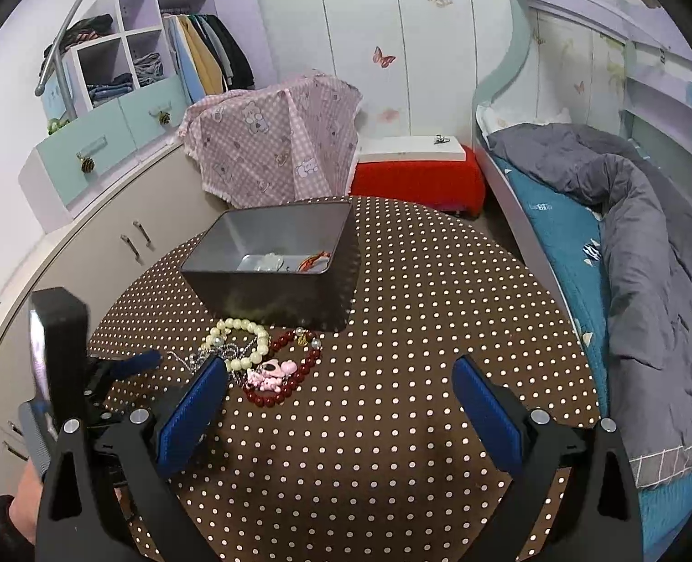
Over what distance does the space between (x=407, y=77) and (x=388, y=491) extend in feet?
5.46

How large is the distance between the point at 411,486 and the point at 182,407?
0.14 metres

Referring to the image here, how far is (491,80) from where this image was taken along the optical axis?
1085 mm

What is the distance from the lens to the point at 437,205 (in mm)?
1394

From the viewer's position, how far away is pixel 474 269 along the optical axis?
10.04 inches

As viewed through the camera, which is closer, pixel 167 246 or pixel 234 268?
pixel 234 268

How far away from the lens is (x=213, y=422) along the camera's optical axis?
183 mm

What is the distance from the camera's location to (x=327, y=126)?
3.543 feet

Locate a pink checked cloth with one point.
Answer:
(276, 146)

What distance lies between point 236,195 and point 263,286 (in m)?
1.02

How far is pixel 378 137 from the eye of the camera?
1.49 meters

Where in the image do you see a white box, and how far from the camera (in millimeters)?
[409, 149], 1291 millimeters

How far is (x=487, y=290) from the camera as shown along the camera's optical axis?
23.4 cm

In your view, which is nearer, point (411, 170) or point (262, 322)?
point (262, 322)

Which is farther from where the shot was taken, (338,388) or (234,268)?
(234,268)

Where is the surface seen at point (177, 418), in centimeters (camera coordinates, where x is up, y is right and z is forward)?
(-4.1, -5.0, 6.5)

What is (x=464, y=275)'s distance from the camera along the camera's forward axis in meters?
0.25

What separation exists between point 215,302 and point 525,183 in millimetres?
1101

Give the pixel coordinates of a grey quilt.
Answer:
[622,238]

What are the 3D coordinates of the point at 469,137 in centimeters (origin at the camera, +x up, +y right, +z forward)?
(84.0, 72.9, 138.8)
